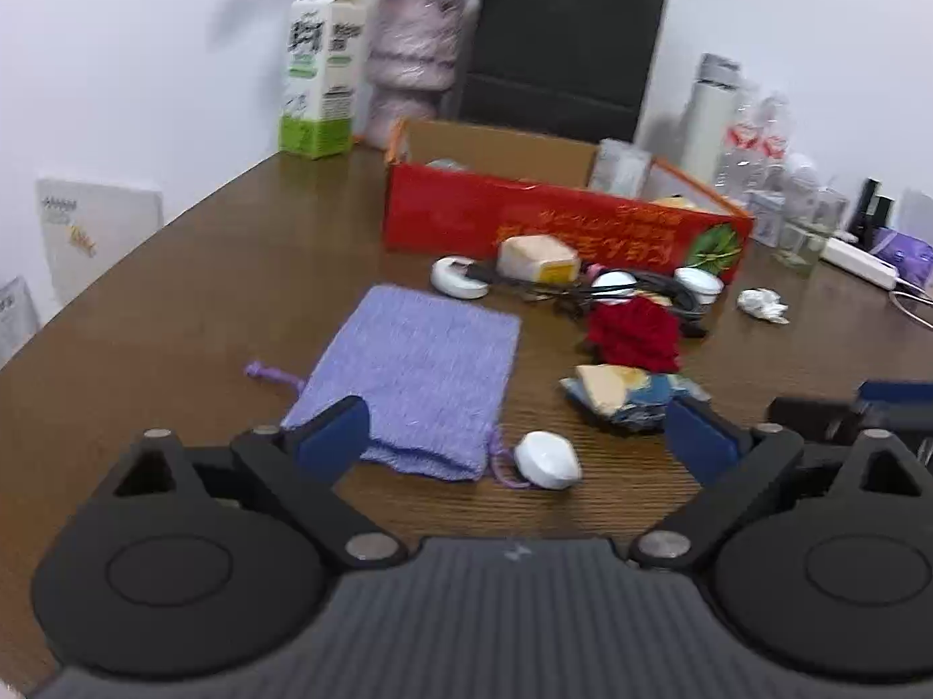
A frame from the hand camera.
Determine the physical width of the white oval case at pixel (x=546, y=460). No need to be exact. 3 cm
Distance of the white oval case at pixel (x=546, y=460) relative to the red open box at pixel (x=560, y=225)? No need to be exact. 22 cm
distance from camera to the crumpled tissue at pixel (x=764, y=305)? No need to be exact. 39 cm
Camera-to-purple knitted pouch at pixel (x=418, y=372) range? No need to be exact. 24 cm
